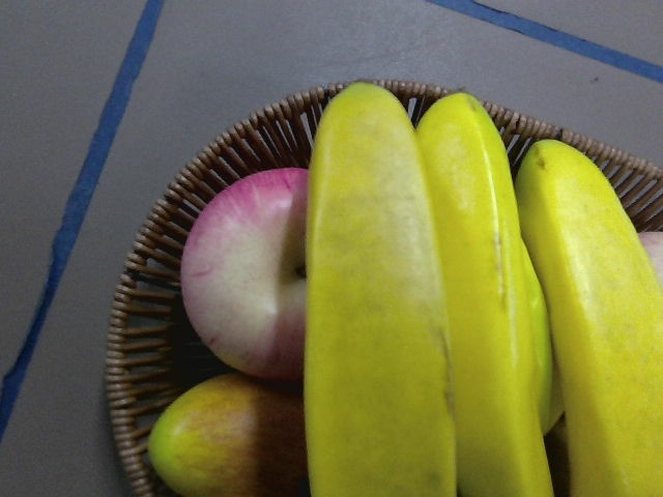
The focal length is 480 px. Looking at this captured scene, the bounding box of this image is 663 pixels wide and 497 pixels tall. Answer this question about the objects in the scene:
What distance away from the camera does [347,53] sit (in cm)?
25.9

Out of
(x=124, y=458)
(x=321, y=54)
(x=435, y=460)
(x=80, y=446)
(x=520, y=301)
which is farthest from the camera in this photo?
(x=321, y=54)

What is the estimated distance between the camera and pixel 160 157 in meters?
0.241

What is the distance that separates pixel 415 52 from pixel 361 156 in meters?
0.162

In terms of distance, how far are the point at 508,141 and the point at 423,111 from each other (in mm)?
42

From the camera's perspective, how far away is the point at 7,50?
239mm

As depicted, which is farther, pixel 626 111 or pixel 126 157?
pixel 626 111

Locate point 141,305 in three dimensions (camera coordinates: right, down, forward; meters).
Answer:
(-0.080, 0.025, 0.199)

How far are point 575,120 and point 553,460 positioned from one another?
7.54 inches

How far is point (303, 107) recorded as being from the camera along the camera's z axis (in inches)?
8.16

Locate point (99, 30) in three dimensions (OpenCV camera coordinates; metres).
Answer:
(-0.120, -0.111, 0.246)

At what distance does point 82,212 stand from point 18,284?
44 mm

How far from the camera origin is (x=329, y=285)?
12.3 cm

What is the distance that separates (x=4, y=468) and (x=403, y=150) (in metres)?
0.228

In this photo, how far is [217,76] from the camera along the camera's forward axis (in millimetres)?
250

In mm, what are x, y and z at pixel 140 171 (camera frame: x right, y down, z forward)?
(-96, -38, 240)

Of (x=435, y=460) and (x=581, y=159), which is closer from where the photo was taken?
(x=435, y=460)

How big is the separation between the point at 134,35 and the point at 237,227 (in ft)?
0.495

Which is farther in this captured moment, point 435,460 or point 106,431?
point 106,431

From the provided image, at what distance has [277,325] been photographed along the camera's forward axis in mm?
157

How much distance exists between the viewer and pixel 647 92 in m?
0.278

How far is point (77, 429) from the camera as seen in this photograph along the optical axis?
22.2 cm

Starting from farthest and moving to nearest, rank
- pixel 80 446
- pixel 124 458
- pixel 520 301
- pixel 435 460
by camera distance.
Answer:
pixel 80 446, pixel 124 458, pixel 520 301, pixel 435 460
